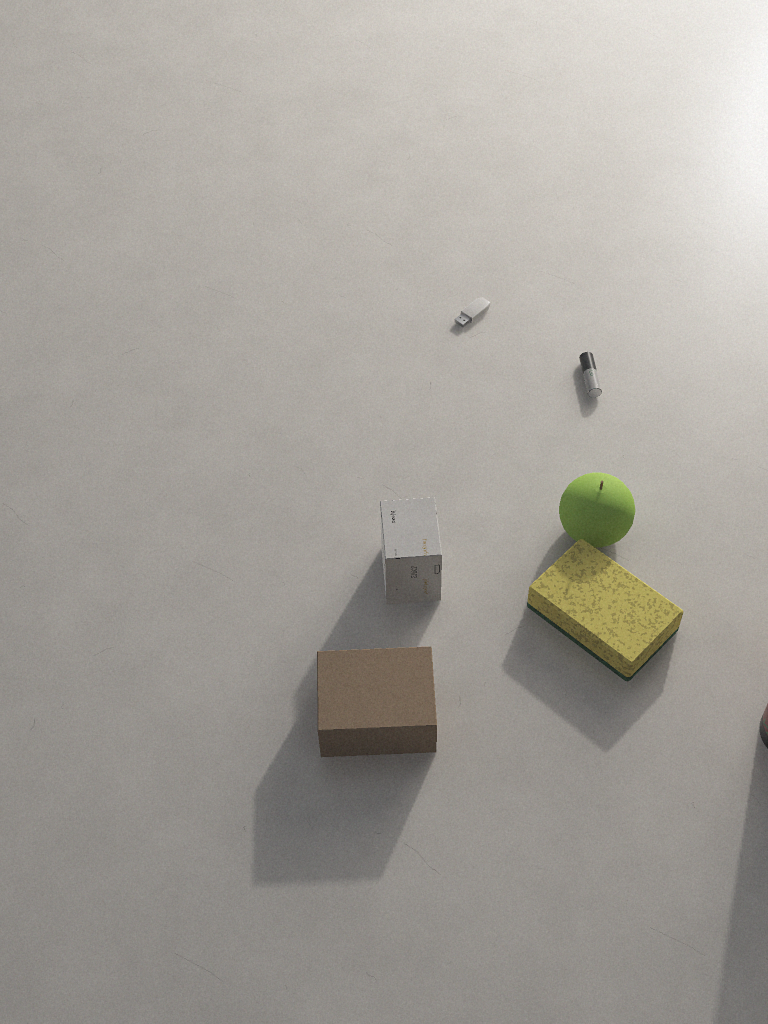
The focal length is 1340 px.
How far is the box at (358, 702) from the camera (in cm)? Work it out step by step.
Physical span ~ 9.5 cm
Opposite edges: (317, 704), (434, 699)
Apparent span = sqrt((434 - 317)**2 + (704 - 699)**2) = 117 px
Depth = focal length * physical span / apparent span = 1340 * 9.5 / 117 = 108.8 cm
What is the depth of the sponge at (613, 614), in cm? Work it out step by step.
Physical span ~ 11.7 cm
Opposite edges: (550, 567), (659, 649)
Apparent span = sqrt((659 - 550)**2 + (649 - 567)**2) = 136 px
Depth = focal length * physical span / apparent span = 1340 * 11.7 / 136 = 115.3 cm
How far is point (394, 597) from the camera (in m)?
1.183
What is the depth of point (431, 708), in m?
1.075
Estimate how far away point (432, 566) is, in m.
1.148
